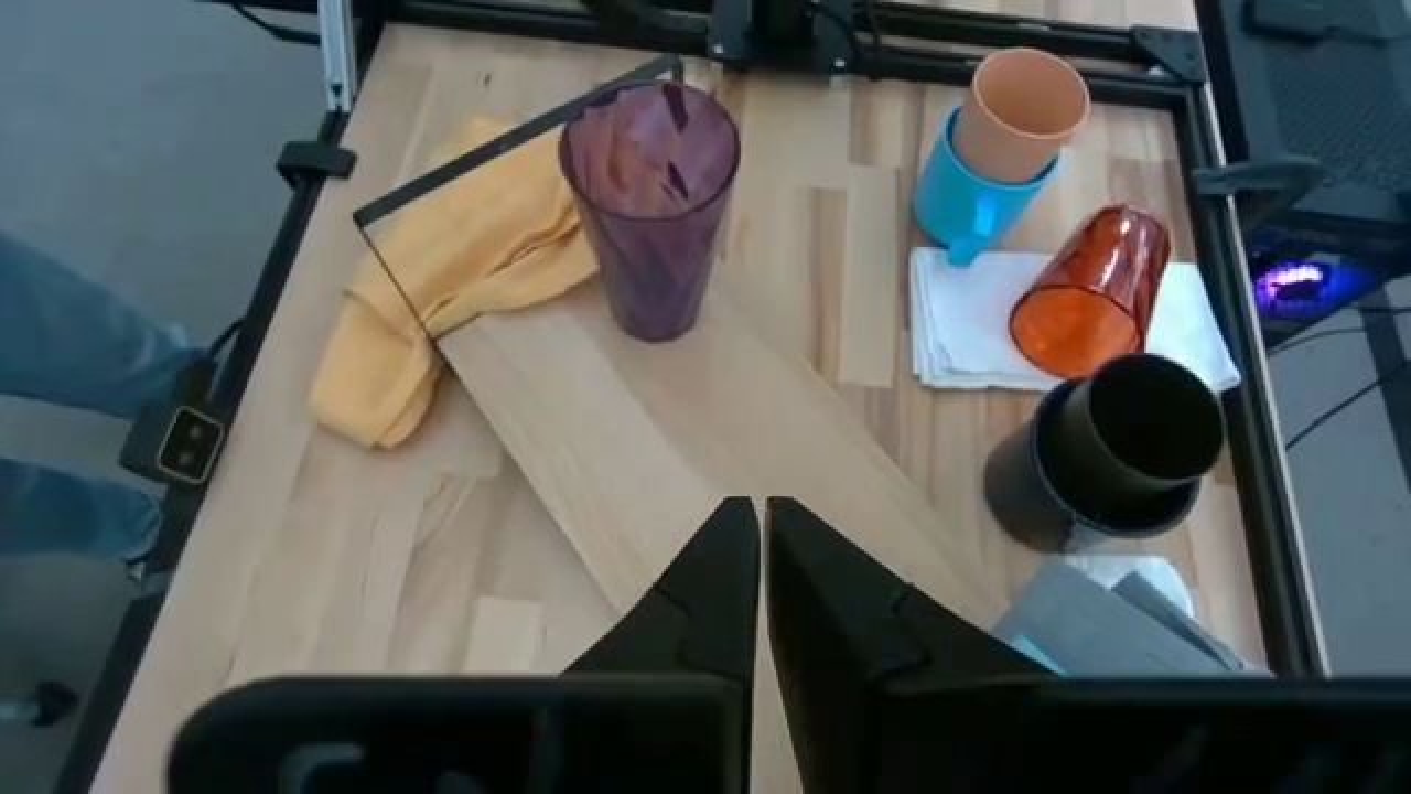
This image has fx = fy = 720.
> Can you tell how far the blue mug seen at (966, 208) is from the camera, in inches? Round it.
20 in
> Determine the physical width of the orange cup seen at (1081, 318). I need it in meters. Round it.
0.08 m
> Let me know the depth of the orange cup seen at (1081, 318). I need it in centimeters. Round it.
50 cm
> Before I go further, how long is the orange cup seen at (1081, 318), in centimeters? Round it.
13 cm
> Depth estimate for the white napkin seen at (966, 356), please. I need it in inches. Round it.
21 in
